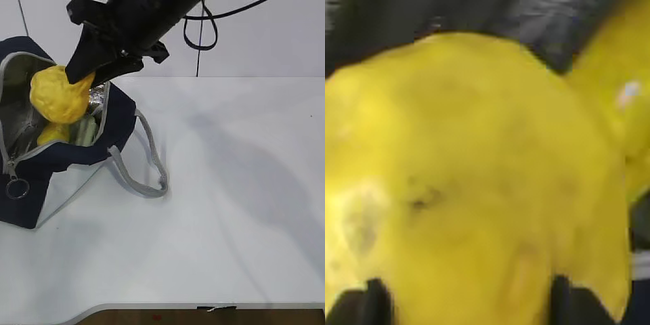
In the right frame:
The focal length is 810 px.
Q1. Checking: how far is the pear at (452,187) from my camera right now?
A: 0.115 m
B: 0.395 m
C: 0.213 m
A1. A

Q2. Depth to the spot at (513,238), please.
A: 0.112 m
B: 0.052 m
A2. A

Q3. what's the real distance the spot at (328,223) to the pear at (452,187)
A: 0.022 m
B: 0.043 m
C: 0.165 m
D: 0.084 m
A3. A

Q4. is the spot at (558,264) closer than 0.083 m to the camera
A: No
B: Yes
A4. A

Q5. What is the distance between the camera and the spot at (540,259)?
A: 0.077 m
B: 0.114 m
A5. B

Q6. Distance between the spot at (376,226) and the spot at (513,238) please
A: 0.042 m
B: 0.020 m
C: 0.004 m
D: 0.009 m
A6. B

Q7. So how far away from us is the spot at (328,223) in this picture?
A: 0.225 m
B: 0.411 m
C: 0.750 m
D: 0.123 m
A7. D

